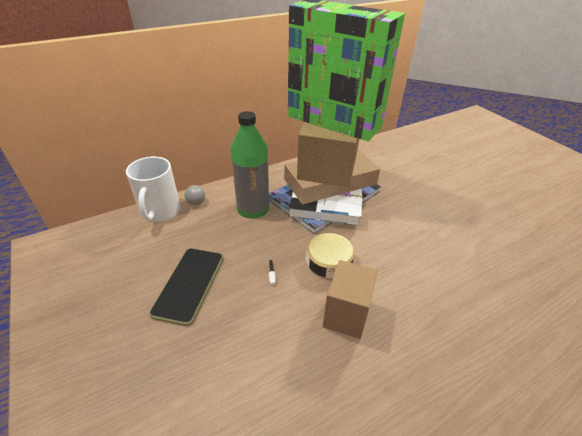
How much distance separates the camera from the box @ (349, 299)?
50.0 centimetres.
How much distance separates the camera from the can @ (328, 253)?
62.7 centimetres.
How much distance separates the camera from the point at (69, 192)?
102.1 centimetres.
